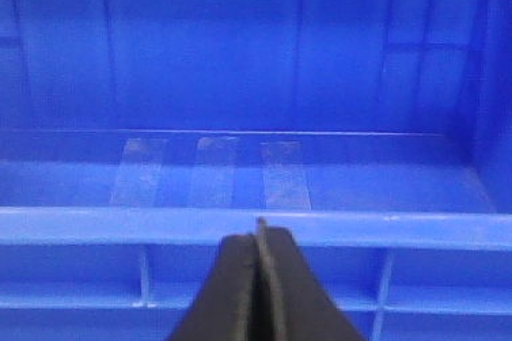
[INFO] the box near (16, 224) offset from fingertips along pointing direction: 6cm
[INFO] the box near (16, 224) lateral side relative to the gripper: left
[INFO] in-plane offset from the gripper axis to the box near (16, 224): left by 6cm; down by 2cm
